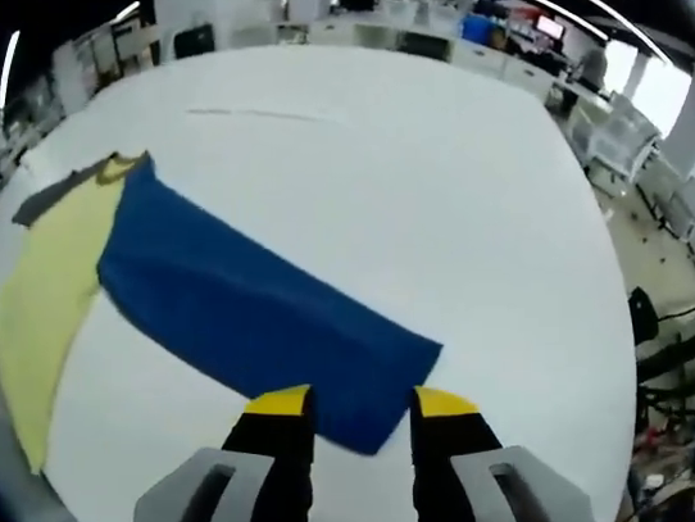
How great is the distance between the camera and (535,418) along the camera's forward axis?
0.432ft

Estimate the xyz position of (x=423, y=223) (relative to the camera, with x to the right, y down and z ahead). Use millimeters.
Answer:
(67, -33, 231)

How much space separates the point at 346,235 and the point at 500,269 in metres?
0.134

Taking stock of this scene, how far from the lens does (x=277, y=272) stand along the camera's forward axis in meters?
0.198

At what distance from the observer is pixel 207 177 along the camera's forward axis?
269 millimetres

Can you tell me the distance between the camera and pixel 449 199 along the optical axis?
0.829 feet

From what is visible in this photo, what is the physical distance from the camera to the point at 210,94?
1.471 feet

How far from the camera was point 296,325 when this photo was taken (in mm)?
174

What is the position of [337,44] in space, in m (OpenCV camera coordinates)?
(-0.107, -1.771, 1.699)

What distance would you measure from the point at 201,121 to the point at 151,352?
379mm

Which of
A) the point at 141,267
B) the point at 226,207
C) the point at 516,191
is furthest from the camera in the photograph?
the point at 516,191

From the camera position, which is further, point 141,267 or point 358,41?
point 358,41

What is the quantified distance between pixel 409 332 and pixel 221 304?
0.134 metres

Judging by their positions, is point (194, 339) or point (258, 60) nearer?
point (194, 339)

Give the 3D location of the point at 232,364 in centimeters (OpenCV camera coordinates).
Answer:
(-7.5, 6.7, 15.7)

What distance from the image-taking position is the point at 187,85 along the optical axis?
52.7cm

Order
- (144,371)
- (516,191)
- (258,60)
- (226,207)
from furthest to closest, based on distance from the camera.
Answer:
(258,60)
(516,191)
(226,207)
(144,371)

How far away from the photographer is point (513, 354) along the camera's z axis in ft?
0.530

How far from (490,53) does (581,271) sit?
2.052 metres

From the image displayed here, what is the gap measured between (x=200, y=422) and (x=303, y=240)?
0.516ft

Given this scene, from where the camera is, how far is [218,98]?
42.6cm

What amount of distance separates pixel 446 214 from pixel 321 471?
0.229m

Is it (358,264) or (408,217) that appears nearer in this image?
(358,264)
